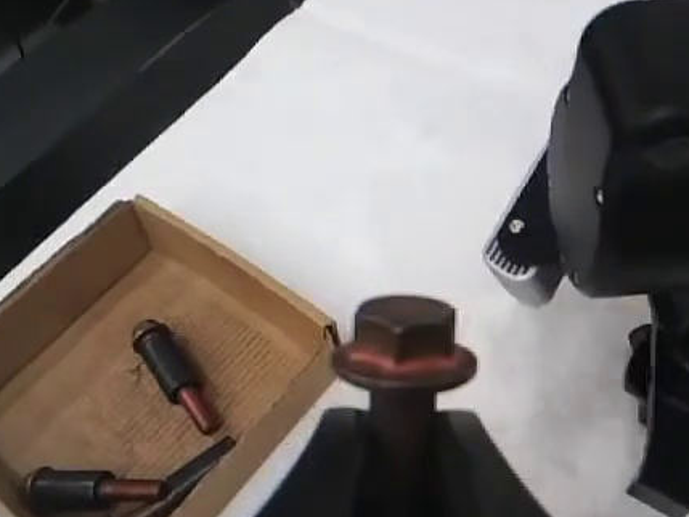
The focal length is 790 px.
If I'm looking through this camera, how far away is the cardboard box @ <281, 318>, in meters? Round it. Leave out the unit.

0.41

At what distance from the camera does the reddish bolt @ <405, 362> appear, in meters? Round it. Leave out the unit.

0.11

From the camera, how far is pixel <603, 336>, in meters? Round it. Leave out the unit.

0.39

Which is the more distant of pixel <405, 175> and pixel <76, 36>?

pixel <76, 36>

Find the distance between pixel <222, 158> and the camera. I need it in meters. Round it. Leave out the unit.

0.52

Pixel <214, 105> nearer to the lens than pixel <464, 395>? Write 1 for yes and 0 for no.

0

